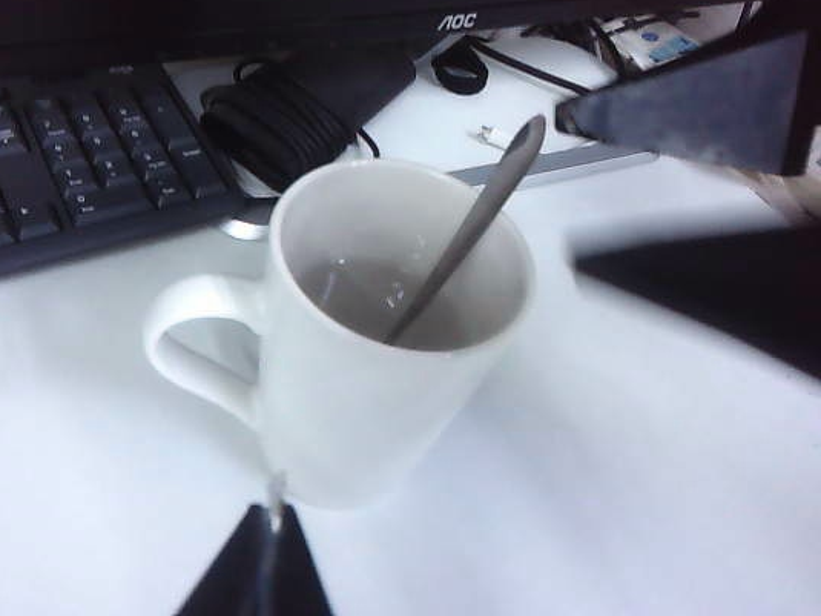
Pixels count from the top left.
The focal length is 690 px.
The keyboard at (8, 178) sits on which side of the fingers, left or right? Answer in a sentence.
To bring the tool in line with the keyboard at (8, 178), nudge it left.

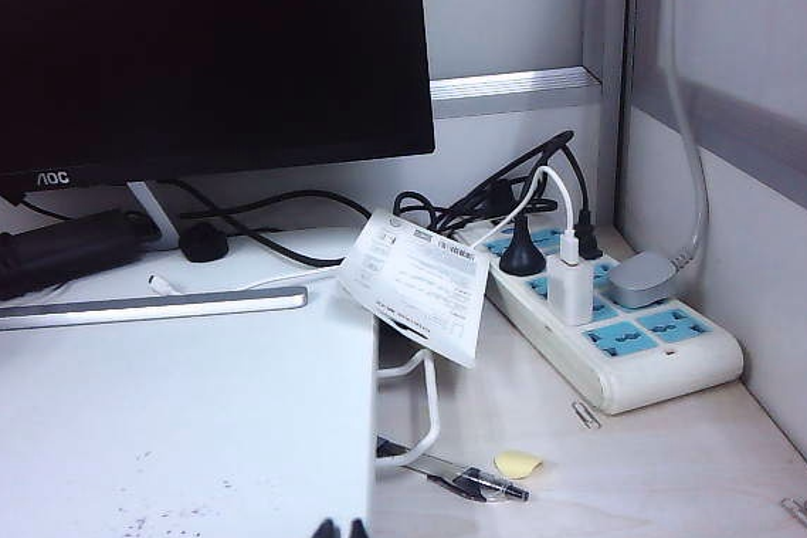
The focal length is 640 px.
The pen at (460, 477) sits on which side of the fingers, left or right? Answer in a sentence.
To bring the tool in line with the pen at (460, 477), nudge it right.

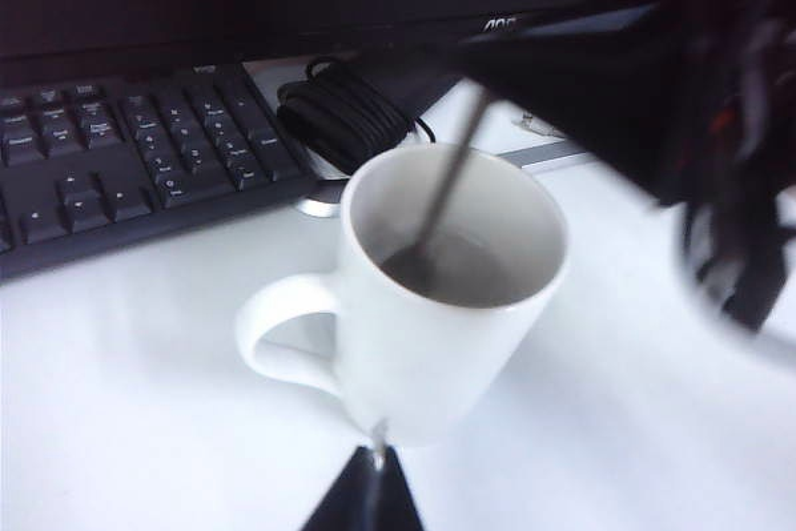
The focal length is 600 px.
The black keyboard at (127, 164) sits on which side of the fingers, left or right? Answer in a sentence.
To bring the tool in line with the black keyboard at (127, 164), nudge it left.

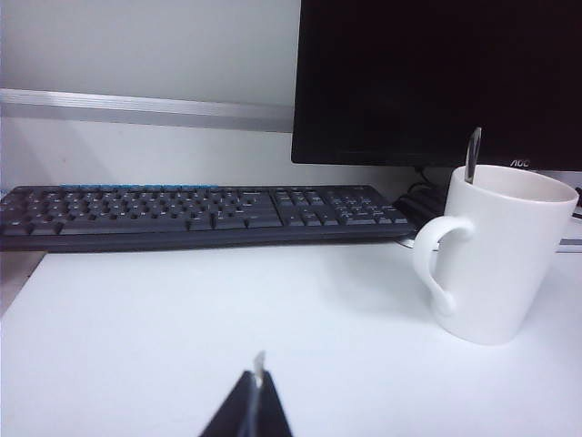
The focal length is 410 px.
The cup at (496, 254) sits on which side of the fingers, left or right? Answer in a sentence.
To bring the tool in line with the cup at (496, 254), nudge it right.

